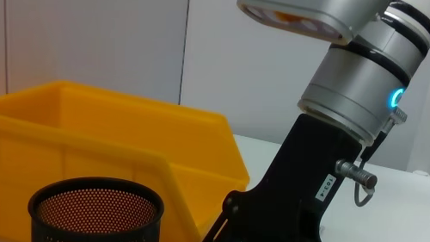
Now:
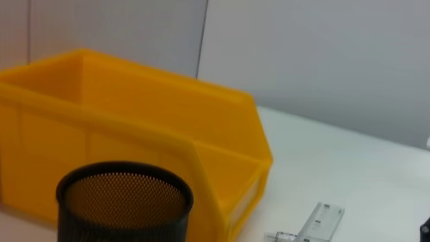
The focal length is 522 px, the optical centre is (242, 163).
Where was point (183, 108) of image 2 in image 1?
[160, 131]
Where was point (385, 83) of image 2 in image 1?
hidden
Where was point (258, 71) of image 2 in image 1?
[238, 101]
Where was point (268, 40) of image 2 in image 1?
[246, 71]
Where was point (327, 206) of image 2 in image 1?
hidden
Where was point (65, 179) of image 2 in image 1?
[38, 194]
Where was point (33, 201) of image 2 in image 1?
[13, 226]
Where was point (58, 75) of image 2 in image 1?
[36, 105]
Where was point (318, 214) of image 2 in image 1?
hidden
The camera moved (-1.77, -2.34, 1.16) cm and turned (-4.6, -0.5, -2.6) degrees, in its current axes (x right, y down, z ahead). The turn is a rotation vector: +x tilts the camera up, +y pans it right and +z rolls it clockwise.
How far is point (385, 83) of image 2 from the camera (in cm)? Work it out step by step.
Same point in image 1: hidden, so can't triangulate
Depth by eye: about 83.7 cm
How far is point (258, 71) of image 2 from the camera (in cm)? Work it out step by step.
Same point in image 1: (238, 101)
Lens distortion: small
Without the rotation = (238, 101) rotated by (4.6, 0.5, 2.6) degrees = (246, 58)
Disparity in y = 58 - 71 = -13 px
Pixels from centre = 58 - 163 = -105 px
Depth = (focal length * move down - pixels from centre * move ahead) / disparity = (522 * (-2.34) - (-105) * 1.16) / (-13) = (-1221.48 - (-121.8)) / (-13) = -1099.68 / (-13) = 84.6 cm
